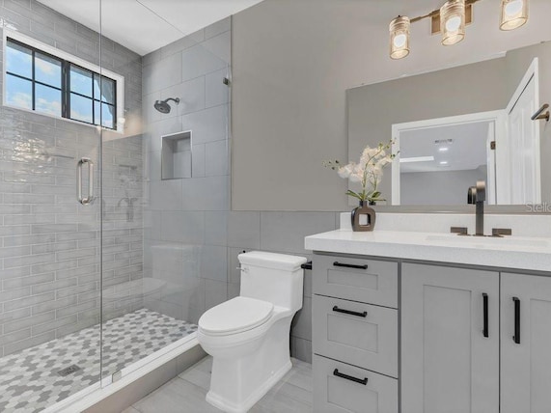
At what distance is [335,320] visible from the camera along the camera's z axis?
125 centimetres

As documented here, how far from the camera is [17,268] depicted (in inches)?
77.7

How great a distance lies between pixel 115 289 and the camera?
82.7 inches

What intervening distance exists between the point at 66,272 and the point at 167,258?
29.4 inches

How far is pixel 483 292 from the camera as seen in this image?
973 millimetres

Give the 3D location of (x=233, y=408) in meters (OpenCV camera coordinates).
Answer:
(-0.23, 1.08, 1.51)

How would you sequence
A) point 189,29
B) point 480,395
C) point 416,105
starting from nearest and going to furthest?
point 480,395
point 416,105
point 189,29

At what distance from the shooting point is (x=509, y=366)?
3.06 feet

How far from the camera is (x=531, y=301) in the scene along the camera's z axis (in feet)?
3.00

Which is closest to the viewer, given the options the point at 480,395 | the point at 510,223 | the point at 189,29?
the point at 480,395

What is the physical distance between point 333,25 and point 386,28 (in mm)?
361

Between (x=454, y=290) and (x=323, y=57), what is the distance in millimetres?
1625

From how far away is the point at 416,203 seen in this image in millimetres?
1623

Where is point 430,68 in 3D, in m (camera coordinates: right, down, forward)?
(0.87, -0.78, 1.59)

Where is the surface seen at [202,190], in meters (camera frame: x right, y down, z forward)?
(-0.62, -0.13, 2.39)

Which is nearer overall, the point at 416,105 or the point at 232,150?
the point at 416,105

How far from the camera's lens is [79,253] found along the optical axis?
2.24 metres

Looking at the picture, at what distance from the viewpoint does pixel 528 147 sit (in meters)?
1.36

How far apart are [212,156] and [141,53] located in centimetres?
110

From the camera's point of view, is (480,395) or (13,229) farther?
(13,229)

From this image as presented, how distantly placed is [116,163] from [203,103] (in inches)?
33.1

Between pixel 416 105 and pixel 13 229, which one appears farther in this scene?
pixel 13 229

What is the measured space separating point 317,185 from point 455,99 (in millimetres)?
907
